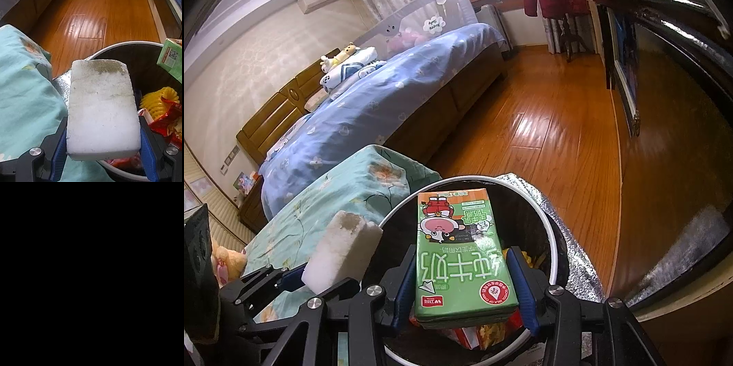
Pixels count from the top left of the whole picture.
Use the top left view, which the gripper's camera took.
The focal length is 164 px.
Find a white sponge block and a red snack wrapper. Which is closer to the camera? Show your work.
White sponge block: pixel (102, 107), depth ≈ 10.8 cm
Red snack wrapper: pixel (181, 120), depth ≈ 20.3 cm
Compare the depths: 10.8 < 20.3
Answer: white sponge block
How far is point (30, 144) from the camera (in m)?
0.137
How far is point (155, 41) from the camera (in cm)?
97.2
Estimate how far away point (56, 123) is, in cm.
15.3
